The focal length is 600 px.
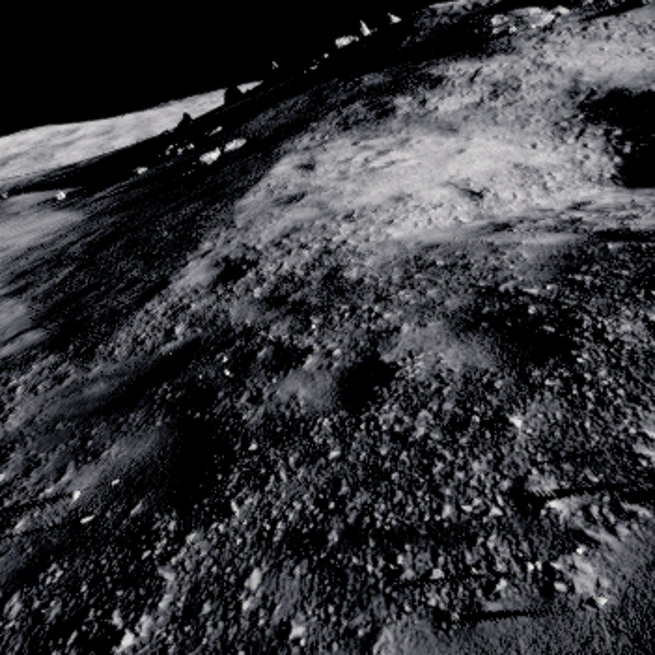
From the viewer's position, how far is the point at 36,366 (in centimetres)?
604

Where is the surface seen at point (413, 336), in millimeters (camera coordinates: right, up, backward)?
(569, -31, -4457)

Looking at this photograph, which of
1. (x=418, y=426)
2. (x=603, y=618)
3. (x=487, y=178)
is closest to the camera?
(x=603, y=618)

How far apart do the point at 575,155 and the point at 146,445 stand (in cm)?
1070

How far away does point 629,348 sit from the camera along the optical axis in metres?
3.64

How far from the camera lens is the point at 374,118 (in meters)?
17.3

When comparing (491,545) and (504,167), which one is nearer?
(491,545)

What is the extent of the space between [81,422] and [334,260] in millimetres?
3539

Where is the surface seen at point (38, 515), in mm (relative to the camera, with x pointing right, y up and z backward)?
(-1658, -1063, -3408)

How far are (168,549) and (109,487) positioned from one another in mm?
819

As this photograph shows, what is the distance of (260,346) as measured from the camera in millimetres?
5033

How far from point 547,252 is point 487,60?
61.1ft

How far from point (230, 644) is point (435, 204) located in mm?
7228

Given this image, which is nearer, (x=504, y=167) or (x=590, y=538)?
(x=590, y=538)

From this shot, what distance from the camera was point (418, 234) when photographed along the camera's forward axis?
24.2ft

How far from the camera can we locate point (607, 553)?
2385 millimetres

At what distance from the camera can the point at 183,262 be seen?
8040 millimetres

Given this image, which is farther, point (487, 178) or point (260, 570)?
point (487, 178)

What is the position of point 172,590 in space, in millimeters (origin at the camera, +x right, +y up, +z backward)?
(-665, -1071, -2640)

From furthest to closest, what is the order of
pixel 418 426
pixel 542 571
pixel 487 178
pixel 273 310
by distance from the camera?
pixel 487 178 > pixel 273 310 > pixel 418 426 > pixel 542 571

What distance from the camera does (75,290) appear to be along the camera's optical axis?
8.84 m

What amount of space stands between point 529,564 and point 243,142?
20.9 m

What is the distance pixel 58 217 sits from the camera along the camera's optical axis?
794 inches
